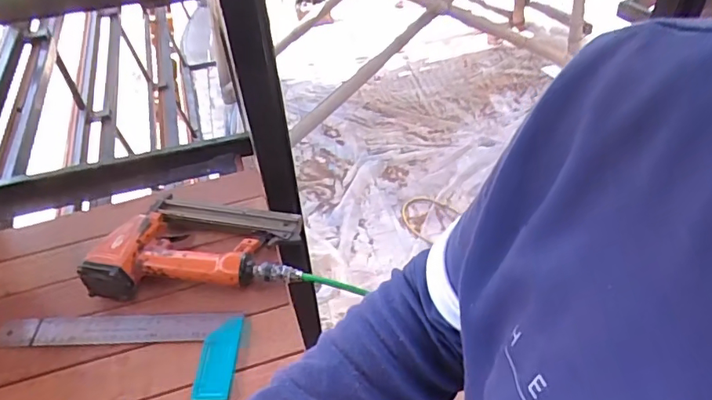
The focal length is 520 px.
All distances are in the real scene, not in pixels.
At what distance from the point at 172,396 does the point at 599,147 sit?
1.649 feet

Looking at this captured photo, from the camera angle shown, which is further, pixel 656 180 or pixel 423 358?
pixel 423 358

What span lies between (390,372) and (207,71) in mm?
2338

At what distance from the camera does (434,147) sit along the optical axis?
2.236 meters

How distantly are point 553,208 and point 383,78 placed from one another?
2473 millimetres

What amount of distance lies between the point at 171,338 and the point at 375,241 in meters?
1.227

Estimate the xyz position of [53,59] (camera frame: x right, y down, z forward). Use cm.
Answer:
(-74.0, -34.4, 126.8)

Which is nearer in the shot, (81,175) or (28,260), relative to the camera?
(28,260)

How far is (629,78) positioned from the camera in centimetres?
23.8

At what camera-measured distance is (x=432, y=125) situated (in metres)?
2.392

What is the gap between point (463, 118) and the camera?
2429 mm

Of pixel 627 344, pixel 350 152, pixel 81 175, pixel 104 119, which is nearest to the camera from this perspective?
pixel 627 344

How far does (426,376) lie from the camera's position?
1.320 feet

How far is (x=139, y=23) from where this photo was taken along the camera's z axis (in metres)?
2.259

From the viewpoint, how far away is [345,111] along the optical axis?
7.571 feet

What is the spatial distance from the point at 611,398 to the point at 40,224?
2.653 ft

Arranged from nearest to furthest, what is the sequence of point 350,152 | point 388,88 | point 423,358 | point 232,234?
point 423,358 → point 232,234 → point 350,152 → point 388,88

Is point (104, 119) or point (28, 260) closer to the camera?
point (28, 260)

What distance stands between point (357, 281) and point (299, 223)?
3.257ft

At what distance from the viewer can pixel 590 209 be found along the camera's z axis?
0.760 ft

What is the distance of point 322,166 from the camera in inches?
82.29

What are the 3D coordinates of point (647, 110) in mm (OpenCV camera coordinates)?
(127, -39, 226)

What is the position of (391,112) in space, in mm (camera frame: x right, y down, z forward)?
(170, -417, 2471)
